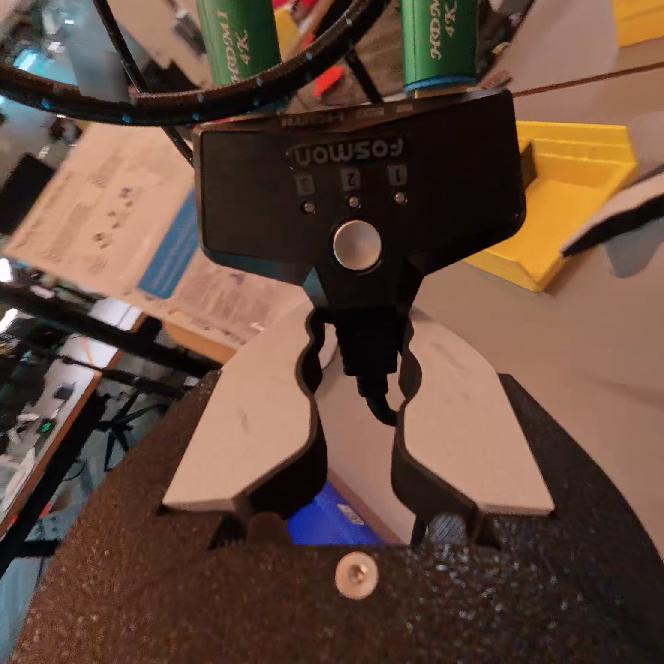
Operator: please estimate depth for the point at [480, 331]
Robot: Measured from the camera, the point at [480, 331] is 52.4 centimeters away.
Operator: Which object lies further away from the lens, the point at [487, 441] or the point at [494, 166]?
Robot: Of the point at [487, 441] and the point at [494, 166], the one with the larger depth is the point at [494, 166].
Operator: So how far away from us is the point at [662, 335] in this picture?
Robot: The picture puts the point at [662, 335] at a depth of 37.2 centimeters.
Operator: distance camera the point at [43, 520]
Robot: The picture puts the point at [43, 520] at a depth of 223.8 centimeters.
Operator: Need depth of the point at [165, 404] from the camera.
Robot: The distance from the camera to the point at [165, 404] is 255.6 centimeters.
